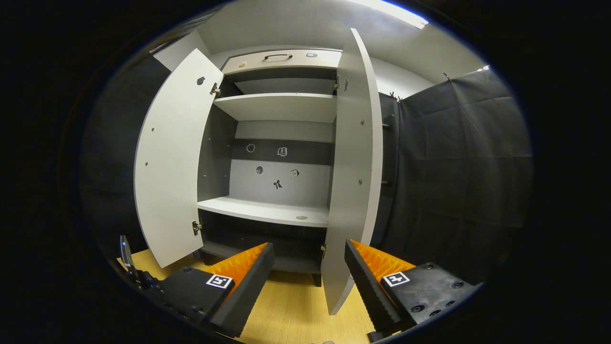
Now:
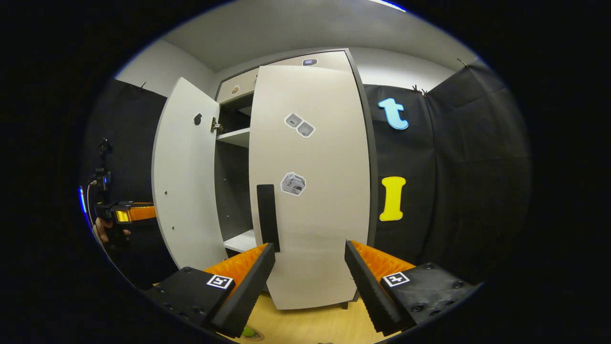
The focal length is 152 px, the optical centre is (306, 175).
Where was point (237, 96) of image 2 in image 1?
[242, 70]
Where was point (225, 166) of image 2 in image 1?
[213, 127]
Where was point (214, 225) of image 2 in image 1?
[191, 185]
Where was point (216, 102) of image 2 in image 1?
[221, 72]
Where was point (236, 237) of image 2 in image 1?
[209, 200]
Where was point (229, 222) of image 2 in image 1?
[205, 184]
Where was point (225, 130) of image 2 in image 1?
[221, 96]
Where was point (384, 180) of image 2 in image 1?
hidden
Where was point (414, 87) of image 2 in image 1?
[391, 93]
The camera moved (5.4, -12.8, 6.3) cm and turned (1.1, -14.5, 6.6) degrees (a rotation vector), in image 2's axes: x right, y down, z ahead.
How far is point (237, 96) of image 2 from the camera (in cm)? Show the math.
Match in image 1: (242, 70)
Lens distortion: too large to triangulate
Depth by eye ~ 43.5 cm
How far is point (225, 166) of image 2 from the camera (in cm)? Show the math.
Match in image 1: (213, 127)
Lens distortion: too large to triangulate
Depth by eye ~ 52.1 cm
